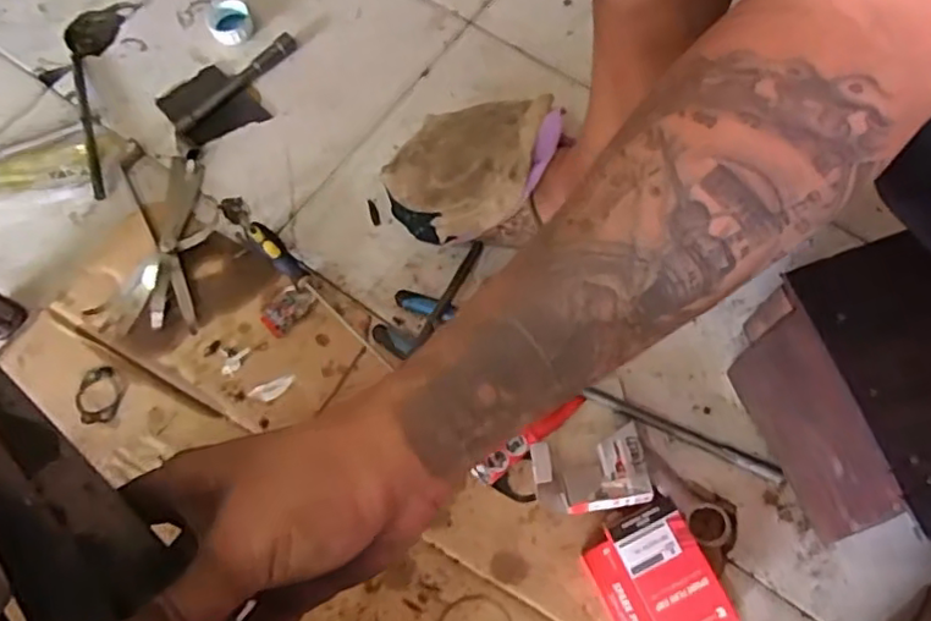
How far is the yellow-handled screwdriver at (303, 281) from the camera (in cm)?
60.1
